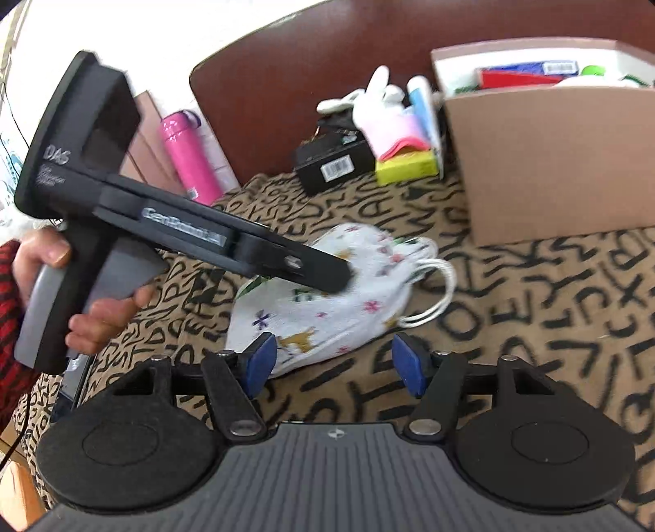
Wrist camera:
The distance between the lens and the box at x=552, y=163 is six inches.
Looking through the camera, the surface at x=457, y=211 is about ten inches away.
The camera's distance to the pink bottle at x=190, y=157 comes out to twenty inches.
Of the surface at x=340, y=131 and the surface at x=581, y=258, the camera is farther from the surface at x=340, y=131.
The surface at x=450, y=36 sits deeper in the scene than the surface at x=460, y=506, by eleven inches.
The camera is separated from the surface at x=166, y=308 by twelve inches.
